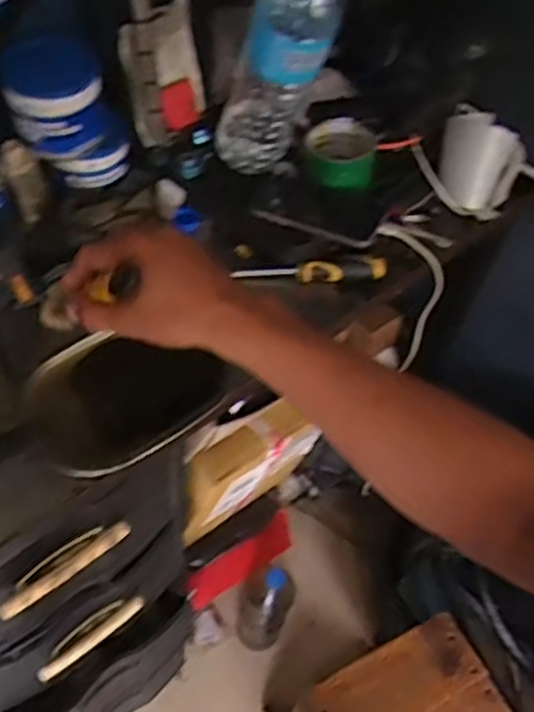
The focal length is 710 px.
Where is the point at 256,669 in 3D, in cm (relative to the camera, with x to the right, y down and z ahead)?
(-2.0, 60.2, 139.3)

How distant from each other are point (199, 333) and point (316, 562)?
1.072 meters

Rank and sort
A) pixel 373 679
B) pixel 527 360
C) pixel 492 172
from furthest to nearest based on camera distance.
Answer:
pixel 527 360, pixel 373 679, pixel 492 172

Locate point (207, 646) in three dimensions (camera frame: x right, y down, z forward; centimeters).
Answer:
(-11.4, 55.9, 139.0)

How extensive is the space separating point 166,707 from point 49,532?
0.765 metres

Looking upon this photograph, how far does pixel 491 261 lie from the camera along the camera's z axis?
42.73 inches

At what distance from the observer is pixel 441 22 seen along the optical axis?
868mm

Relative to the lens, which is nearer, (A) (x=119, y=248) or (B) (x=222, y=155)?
(A) (x=119, y=248)

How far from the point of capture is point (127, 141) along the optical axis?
875 millimetres

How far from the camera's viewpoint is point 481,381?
1319 mm

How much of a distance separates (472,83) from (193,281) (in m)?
0.607

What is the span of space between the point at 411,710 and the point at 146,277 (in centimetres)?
81.2

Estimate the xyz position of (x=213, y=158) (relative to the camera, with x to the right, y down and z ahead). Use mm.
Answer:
(-68, -250, 890)

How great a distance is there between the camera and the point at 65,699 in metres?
1.022

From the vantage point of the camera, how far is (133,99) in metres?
0.837

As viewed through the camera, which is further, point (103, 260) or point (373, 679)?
point (373, 679)

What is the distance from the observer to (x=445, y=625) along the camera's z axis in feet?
3.566

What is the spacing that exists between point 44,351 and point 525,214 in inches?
26.17

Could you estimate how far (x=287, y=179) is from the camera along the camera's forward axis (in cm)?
89.0

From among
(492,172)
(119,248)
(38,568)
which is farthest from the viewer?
(492,172)

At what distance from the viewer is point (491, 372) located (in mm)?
1283

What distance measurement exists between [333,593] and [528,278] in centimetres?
75.8

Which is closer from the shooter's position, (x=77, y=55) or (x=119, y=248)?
(x=119, y=248)
